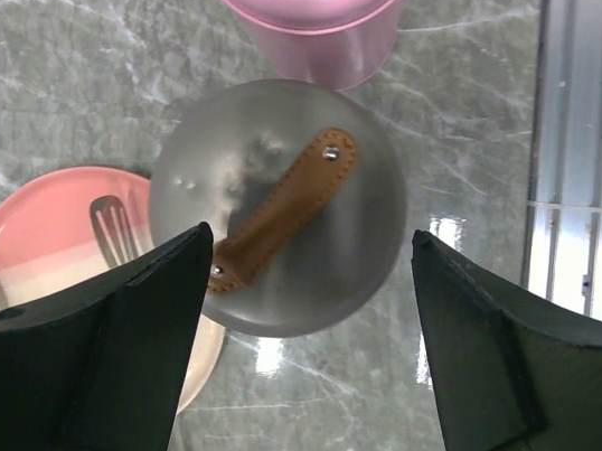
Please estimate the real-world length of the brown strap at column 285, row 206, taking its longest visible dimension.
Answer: 8.3 centimeters
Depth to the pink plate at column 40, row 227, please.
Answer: 33.5 centimeters
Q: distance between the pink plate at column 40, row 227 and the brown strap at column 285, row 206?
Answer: 27.0 centimeters
